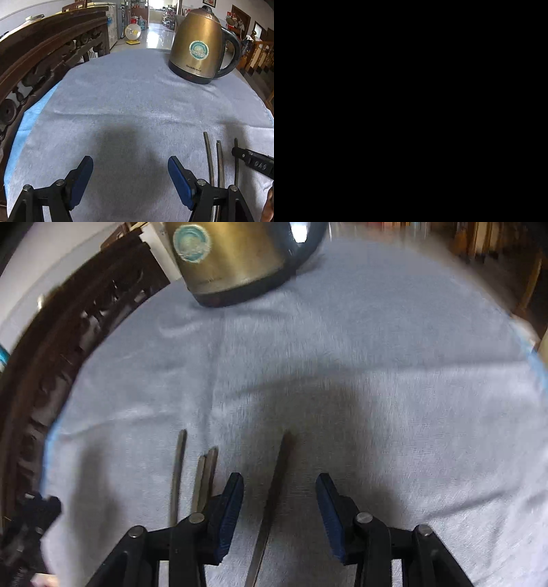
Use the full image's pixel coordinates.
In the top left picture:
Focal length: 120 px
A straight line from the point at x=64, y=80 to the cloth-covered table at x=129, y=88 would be 19.8 centimeters long.
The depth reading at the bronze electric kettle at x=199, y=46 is 25.3 centimeters.
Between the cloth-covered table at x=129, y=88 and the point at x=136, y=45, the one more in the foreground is the cloth-covered table at x=129, y=88.
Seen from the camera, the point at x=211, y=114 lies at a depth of 24.9 centimeters.
